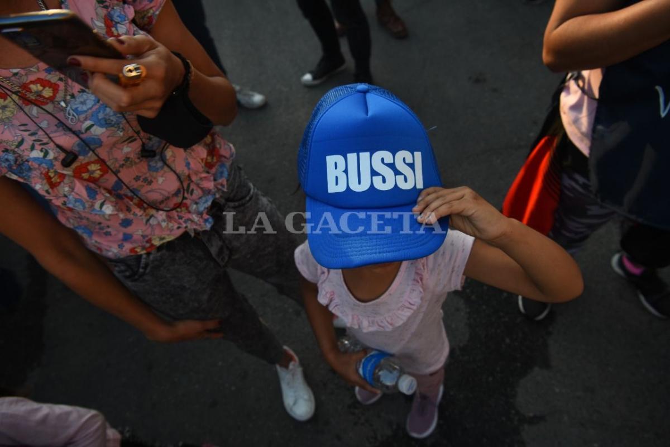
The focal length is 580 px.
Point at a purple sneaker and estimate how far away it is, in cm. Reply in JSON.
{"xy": [424, 413], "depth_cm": 133.5}
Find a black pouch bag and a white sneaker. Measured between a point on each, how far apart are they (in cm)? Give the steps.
Black pouch bag: at (177, 123), depth ≈ 83.2 cm
White sneaker: at (296, 390), depth ≈ 142.1 cm
Offset across the image ≈ 56.4 cm
Depth offset = 142.1 - 83.2 = 58.9 cm
Straight-line distance = sqrt(offset across the image^2 + depth offset^2) = sqrt(56.4^2 + 58.9^2) = 81.5 cm
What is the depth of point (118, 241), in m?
0.965
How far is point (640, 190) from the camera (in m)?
1.019
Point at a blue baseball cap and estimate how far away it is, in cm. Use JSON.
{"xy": [365, 179], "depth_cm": 81.7}
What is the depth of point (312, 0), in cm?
185.2
